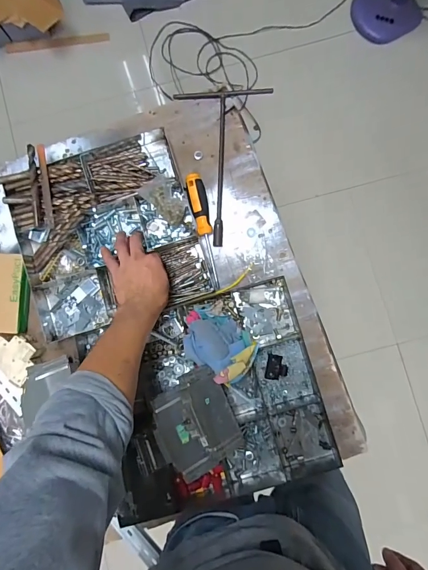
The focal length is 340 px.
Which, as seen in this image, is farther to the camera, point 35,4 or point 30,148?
point 35,4

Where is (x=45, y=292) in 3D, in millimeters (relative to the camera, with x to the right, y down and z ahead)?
(-300, 14, 604)

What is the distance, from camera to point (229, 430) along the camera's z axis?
49.5cm

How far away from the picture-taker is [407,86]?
47.41 inches

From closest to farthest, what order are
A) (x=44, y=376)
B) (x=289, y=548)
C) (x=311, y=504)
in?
(x=289, y=548), (x=44, y=376), (x=311, y=504)

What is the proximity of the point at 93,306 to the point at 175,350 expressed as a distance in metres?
0.167

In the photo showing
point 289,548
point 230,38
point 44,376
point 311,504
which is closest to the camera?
point 289,548

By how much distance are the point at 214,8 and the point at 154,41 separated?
10.29 inches

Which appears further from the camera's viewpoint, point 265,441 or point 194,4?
point 194,4

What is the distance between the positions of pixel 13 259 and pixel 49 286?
0.236 feet

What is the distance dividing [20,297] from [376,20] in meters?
1.515

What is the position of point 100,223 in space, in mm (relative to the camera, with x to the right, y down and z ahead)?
(-204, -111, 611)

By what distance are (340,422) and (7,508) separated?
495 mm

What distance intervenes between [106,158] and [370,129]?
1.127m

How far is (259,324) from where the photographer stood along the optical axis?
1.870 ft

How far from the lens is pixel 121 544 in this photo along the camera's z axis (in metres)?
0.554

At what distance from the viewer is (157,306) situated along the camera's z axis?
484 millimetres

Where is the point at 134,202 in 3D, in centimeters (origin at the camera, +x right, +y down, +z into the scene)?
(-13.9, -14.4, 59.2)

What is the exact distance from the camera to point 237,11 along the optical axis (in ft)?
4.330

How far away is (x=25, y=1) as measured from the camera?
1203 mm

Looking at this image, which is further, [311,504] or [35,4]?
[35,4]

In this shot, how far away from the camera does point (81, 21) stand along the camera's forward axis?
1332 mm

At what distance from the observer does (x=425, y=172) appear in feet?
4.012
